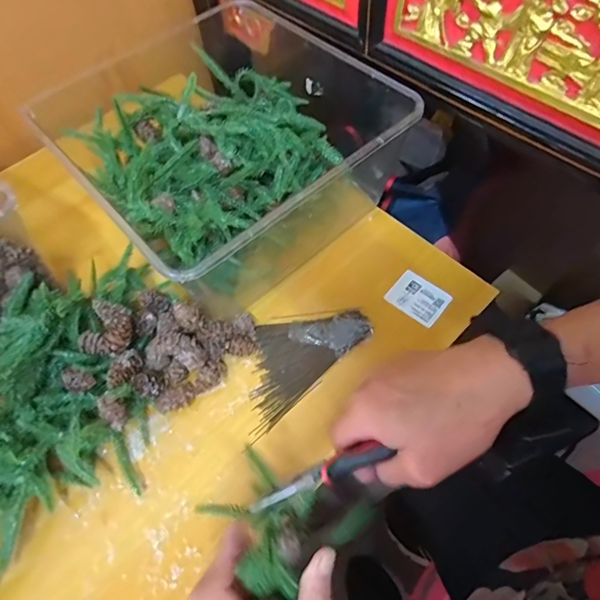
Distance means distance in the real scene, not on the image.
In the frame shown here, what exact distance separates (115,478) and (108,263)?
0.249 meters

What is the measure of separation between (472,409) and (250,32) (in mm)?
573

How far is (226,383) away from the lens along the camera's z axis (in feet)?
1.412

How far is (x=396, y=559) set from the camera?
74.9 cm

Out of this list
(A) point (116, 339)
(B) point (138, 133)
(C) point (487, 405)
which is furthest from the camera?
(B) point (138, 133)

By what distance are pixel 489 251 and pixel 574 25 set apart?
1.865ft

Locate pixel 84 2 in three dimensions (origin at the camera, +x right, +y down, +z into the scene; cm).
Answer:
(-32.7, -45.2, 64.9)

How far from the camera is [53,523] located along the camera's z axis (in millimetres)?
374

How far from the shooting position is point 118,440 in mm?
397

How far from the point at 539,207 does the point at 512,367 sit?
2.003ft

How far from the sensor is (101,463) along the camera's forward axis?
39.7 centimetres

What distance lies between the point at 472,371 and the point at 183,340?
0.262 m

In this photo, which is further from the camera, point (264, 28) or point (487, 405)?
point (264, 28)

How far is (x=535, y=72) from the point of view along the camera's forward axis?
345 mm

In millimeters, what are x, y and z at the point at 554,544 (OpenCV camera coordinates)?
(223, 214, 373)

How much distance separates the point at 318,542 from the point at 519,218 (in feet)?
2.200

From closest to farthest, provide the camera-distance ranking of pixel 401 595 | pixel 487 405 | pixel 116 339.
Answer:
pixel 487 405
pixel 116 339
pixel 401 595

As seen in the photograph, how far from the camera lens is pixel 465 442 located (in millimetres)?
230

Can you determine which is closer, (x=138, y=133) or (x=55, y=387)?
(x=55, y=387)

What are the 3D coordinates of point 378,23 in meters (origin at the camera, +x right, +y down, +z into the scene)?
(0.077, -0.271, 0.418)

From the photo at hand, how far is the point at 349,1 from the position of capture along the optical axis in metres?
0.428

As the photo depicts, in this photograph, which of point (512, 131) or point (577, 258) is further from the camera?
point (577, 258)

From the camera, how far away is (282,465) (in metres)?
0.387
